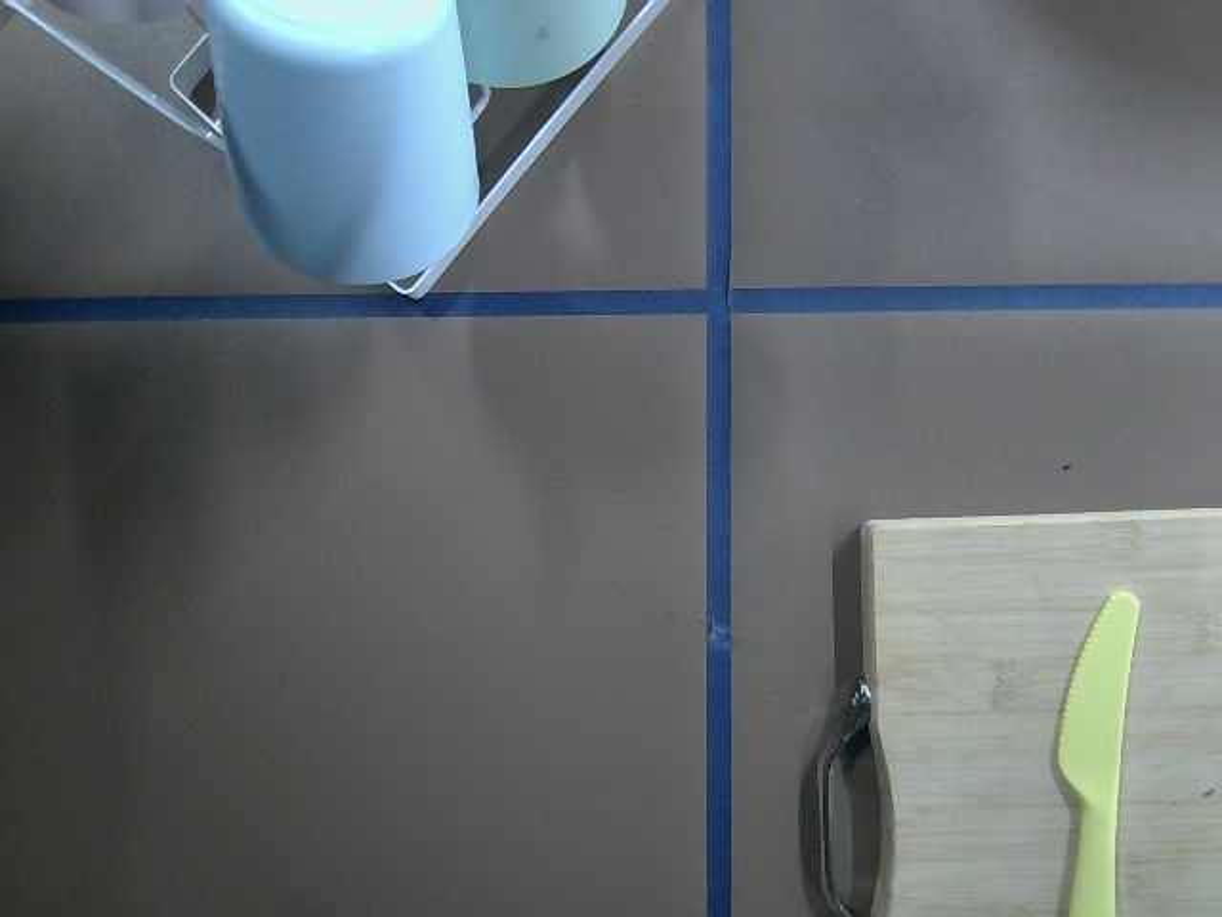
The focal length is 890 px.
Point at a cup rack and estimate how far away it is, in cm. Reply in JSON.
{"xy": [188, 113], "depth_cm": 35.5}
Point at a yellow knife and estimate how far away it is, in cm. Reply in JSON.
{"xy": [1093, 717], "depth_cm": 33.1}
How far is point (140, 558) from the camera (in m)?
0.361
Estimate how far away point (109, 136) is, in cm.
35.9
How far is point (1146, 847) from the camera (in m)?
0.332
